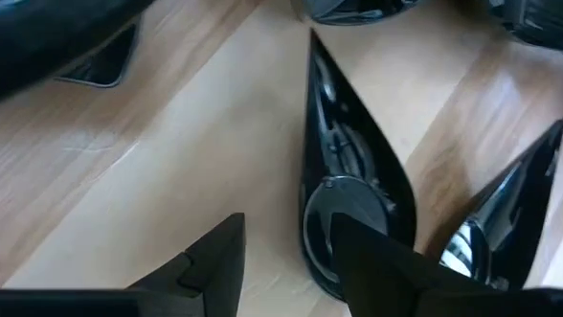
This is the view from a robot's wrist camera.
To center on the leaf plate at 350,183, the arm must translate right.
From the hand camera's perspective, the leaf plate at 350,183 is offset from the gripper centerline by 1.5 centimetres up.
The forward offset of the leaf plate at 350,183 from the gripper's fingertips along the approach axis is 0.7 centimetres.
